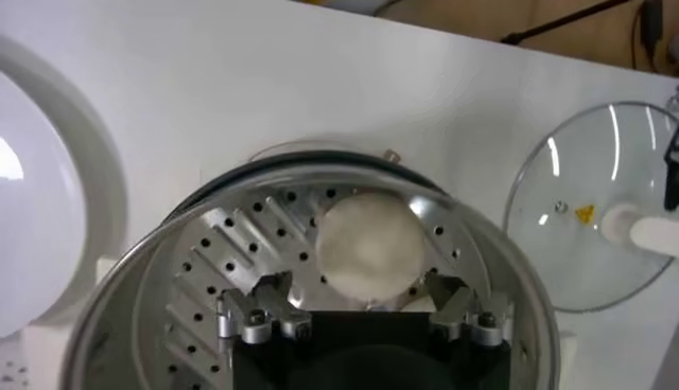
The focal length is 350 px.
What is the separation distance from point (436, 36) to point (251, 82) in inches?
8.12

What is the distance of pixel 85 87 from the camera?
33.7 cm

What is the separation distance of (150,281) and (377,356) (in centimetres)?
18.6

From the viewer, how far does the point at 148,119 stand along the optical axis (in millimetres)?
353

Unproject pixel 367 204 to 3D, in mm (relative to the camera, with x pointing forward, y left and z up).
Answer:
(227, -16, -5)

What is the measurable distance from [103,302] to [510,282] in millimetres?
249

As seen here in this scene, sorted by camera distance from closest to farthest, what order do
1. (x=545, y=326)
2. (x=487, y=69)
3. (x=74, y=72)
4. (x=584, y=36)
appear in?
(x=545, y=326), (x=74, y=72), (x=487, y=69), (x=584, y=36)

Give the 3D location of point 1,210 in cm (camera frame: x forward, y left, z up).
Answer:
(34.9, 34.6, -1.4)

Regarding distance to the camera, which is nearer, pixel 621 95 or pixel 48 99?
pixel 48 99

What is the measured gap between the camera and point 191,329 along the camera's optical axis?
10.33 inches

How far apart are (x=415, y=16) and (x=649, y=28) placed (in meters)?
0.730

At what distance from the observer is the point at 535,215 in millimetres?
443

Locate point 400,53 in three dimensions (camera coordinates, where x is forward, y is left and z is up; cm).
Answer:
(37.7, -6.2, 15.6)

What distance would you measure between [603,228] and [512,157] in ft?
0.505

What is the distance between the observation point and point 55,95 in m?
0.335

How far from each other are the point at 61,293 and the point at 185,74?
26.1 cm

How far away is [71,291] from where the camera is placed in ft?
1.254

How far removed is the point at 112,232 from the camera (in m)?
0.377

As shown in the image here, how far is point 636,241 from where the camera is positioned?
0.401 meters

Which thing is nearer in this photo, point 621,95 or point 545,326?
point 545,326

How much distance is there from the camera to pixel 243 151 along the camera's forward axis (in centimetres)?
37.6

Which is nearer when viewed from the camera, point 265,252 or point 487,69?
point 265,252

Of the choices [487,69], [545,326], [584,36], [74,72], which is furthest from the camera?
[584,36]
